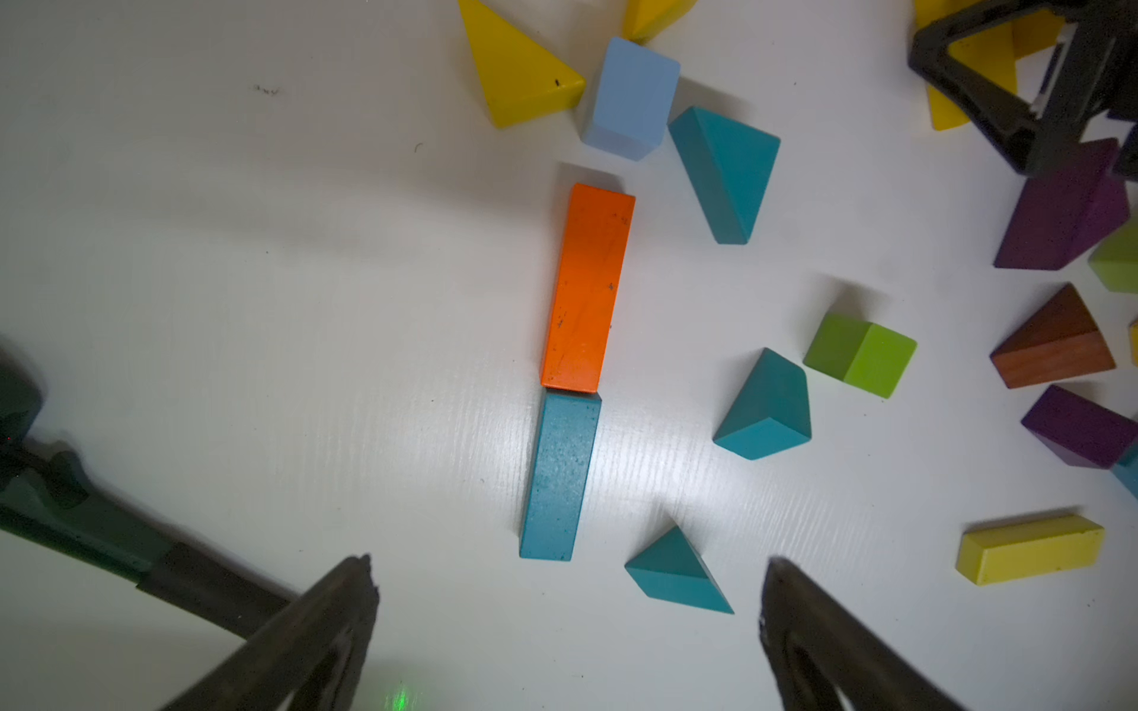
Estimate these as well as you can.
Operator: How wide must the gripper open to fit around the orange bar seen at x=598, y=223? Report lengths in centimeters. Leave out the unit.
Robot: 3
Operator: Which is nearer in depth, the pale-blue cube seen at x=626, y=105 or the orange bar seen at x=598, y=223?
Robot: pale-blue cube
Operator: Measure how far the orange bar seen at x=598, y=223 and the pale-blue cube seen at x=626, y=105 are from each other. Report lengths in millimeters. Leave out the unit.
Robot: 45
